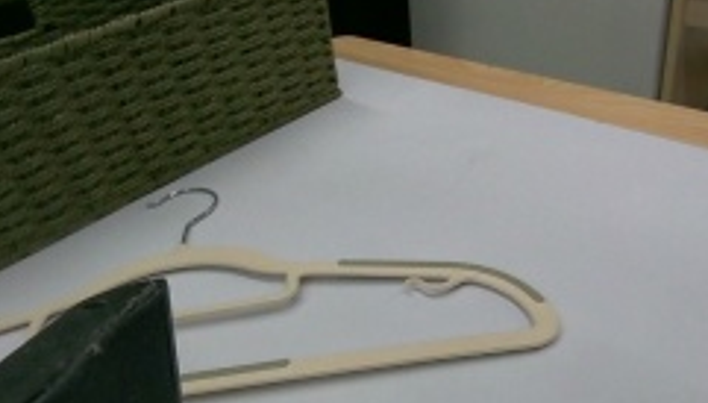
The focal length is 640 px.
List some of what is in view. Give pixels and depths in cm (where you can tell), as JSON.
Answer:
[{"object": "basket", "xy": [57, 72], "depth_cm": 42.9}, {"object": "flat hanger", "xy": [277, 319]}]

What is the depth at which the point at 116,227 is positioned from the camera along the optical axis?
0.46 m

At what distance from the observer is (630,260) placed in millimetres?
340

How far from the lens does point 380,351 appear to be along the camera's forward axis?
309mm

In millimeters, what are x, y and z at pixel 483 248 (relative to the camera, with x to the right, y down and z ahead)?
(76, 28, 371)

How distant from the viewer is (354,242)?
39.8cm

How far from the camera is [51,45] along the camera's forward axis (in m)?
0.42

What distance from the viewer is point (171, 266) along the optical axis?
403 millimetres

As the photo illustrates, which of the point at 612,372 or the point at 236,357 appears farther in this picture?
the point at 236,357

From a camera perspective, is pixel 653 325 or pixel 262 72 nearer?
pixel 653 325

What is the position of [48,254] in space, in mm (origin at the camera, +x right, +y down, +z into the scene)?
(-203, 36, 443)

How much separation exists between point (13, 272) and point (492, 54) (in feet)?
4.95

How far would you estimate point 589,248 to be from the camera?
0.35 metres

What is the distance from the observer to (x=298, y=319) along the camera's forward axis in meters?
0.35

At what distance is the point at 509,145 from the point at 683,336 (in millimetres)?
214

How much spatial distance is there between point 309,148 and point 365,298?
0.20 metres

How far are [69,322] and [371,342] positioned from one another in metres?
0.25
